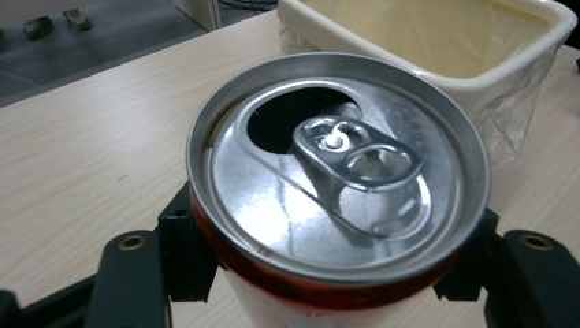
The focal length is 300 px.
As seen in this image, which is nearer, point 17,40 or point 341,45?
point 341,45

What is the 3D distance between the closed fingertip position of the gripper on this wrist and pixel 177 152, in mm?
244

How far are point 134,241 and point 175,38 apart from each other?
6.343 ft

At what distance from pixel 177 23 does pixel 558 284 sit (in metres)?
2.14

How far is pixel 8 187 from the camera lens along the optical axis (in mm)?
291

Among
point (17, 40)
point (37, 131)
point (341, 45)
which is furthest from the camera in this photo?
point (17, 40)

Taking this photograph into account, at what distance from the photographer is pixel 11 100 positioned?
138.1 centimetres

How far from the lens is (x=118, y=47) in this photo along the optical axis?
1680 mm

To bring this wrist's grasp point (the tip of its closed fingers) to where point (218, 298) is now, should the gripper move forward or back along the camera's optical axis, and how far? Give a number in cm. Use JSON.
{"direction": "forward", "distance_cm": 11.4}

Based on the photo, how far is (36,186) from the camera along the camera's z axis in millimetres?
291

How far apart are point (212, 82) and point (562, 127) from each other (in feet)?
1.40

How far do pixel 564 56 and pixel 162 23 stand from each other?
2.00 metres

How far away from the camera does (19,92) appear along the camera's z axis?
1424mm

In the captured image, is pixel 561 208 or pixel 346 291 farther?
pixel 561 208

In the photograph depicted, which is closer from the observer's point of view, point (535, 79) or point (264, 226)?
point (264, 226)

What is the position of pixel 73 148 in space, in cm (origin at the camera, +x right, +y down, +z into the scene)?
(-23.8, -1.8, 32.3)

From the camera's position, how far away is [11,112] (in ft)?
1.19

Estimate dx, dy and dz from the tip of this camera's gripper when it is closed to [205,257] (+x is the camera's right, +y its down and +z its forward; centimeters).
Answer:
(-3.1, 1.7, -3.6)

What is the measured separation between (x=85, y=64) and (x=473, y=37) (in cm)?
186.5

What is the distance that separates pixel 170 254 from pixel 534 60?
207mm

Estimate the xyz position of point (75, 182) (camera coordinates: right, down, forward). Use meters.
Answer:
(-0.214, 0.018, 0.294)

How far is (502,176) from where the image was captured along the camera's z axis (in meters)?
0.30

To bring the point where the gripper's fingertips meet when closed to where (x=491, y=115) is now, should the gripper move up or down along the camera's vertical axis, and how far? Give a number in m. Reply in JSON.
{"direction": "up", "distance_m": 0.040}

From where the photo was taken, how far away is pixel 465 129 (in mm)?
85

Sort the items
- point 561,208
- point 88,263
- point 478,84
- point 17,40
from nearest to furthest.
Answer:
1. point 478,84
2. point 88,263
3. point 561,208
4. point 17,40

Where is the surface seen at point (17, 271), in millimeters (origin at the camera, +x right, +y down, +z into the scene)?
(-222, 87, 240)

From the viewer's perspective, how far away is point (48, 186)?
0.956 ft
